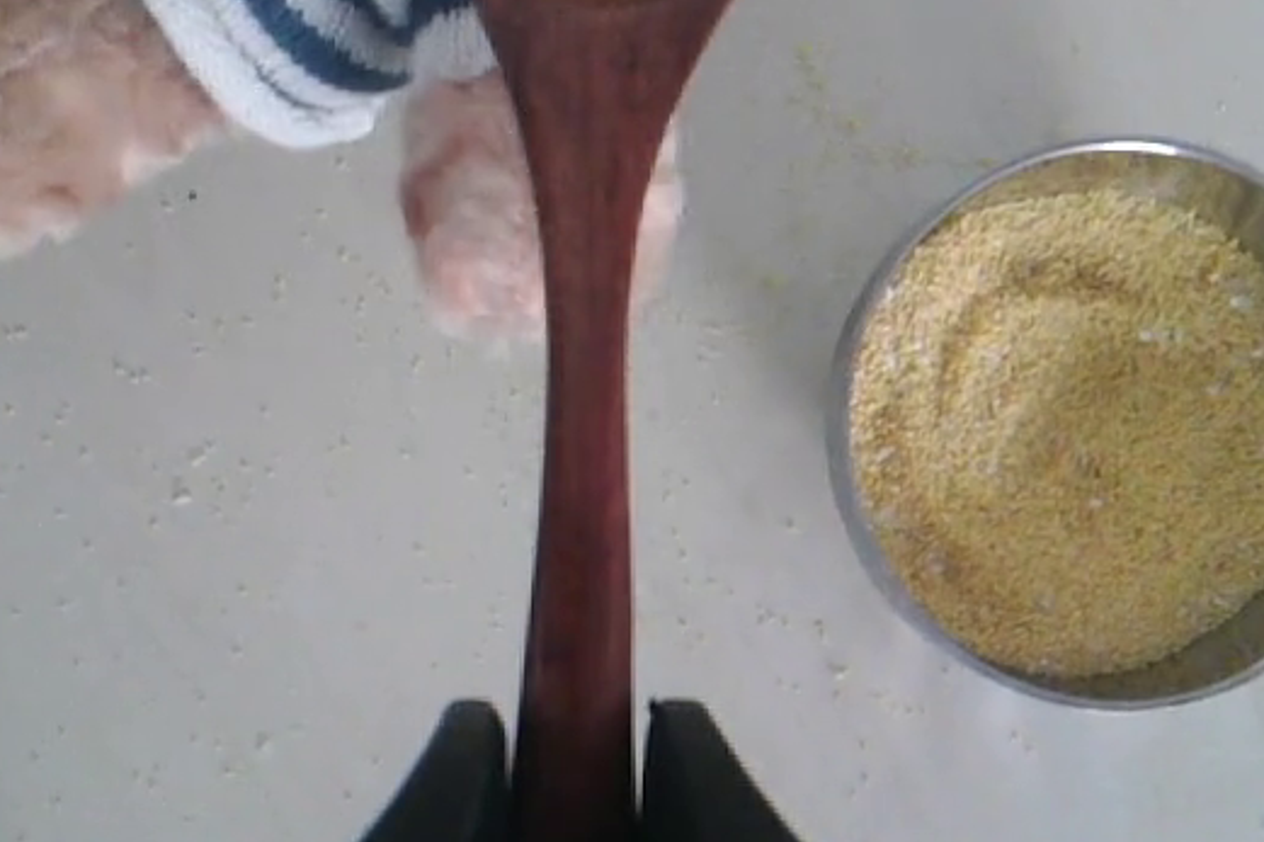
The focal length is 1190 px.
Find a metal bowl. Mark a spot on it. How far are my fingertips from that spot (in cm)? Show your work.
Where the fingertips would meet: at (575, 788), depth ≈ 12.0 cm
Metal bowl: at (1219, 188), depth ≈ 30.1 cm
Forward = object depth - fingertip depth = 30.1 - 12.0 = 18.1 cm
Right of the fingertips ≈ 16.0 cm
Down from the fingertips ≈ -10.3 cm
Straight-line distance = √(forward² + right² + down²) = √(18.1² + 16.0² + (-10.3)²) = 26.3 cm
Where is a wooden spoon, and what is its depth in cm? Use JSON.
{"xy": [598, 23], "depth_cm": 12.0}
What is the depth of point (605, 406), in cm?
11.1
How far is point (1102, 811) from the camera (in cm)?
35.7
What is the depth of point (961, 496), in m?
0.31
